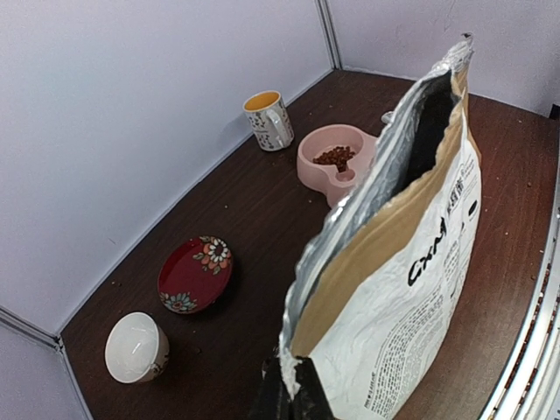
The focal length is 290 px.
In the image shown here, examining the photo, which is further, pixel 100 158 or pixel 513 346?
pixel 100 158

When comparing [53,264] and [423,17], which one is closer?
[53,264]

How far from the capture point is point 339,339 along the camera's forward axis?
0.368ft

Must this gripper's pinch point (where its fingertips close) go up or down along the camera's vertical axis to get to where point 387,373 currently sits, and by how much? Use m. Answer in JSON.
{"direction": "down", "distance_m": 0.035}

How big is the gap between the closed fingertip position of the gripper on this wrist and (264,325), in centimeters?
34.4

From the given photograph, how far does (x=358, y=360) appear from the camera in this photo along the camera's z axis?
0.124 m

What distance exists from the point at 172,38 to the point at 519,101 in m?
0.881

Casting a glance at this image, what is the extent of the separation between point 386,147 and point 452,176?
2.19 inches

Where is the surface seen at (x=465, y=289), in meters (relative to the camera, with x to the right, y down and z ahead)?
(0.251, 0.100, 0.359)

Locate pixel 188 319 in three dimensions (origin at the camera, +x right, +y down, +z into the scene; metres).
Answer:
(-0.168, 0.170, 0.458)

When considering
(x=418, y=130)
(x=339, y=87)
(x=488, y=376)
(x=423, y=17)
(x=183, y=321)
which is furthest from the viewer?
(x=339, y=87)

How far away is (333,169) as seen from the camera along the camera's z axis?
51.0cm

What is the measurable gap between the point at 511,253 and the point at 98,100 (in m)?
0.784

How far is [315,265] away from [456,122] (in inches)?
4.24

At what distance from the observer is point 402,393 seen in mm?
166

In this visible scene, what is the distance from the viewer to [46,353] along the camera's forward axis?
470 mm

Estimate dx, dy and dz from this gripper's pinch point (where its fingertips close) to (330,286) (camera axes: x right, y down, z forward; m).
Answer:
(0.013, -0.030, 0.005)

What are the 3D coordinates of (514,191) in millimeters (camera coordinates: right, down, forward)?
(410, -50, 424)

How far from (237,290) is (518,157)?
1.973ft

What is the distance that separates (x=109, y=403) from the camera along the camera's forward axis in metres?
0.385

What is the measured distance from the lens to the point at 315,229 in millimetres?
504

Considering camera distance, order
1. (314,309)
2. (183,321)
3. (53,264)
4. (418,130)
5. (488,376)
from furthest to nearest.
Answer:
(53,264) → (183,321) → (488,376) → (418,130) → (314,309)

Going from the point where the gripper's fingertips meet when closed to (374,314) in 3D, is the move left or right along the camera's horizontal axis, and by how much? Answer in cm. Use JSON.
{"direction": "right", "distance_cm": 3.8}

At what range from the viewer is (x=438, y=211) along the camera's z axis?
0.138 metres

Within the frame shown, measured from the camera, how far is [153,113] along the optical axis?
1.871 feet

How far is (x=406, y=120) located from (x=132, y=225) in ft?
2.164

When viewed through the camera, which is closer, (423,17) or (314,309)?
(314,309)
